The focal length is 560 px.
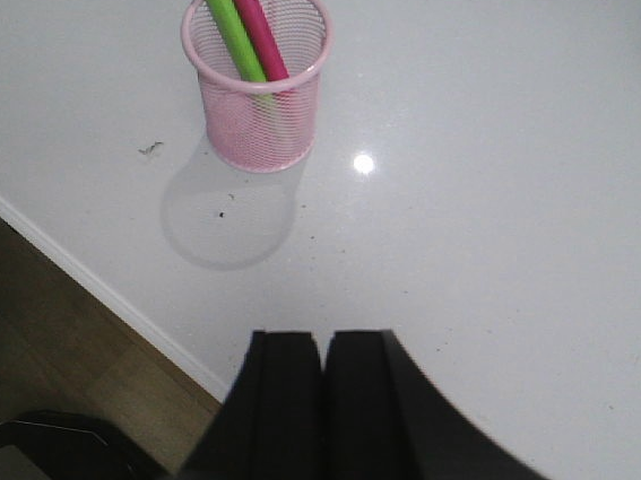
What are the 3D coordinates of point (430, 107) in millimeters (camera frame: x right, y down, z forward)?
(86, -104, 436)

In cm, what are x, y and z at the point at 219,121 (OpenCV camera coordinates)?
(-6.5, -7.7, 35.8)

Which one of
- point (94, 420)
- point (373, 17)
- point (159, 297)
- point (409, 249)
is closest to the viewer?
point (159, 297)

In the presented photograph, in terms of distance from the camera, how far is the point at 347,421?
92 millimetres

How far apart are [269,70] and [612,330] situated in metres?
0.28

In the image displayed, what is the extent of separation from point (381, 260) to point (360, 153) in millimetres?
87

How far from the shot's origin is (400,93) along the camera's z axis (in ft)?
1.44

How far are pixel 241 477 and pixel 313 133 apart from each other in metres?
0.34

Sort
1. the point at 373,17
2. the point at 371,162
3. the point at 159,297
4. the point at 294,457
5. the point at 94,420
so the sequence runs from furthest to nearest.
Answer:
the point at 94,420 → the point at 373,17 → the point at 371,162 → the point at 159,297 → the point at 294,457

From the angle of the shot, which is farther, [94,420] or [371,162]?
[94,420]

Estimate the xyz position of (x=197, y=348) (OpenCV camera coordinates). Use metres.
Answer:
(-0.077, 0.067, 0.348)

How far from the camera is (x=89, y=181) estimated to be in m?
0.39

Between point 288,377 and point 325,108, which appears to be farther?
point 325,108

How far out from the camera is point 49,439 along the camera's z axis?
3.188ft

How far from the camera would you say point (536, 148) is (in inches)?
16.81

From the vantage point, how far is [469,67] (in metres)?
0.46

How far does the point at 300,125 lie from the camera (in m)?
0.35

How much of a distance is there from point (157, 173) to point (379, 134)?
166 millimetres

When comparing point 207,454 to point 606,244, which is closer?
point 207,454

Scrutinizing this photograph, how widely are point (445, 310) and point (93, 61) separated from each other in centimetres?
32.5

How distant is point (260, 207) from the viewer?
0.39 metres

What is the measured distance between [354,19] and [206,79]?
0.20 meters

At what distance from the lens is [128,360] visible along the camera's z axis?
1.06m
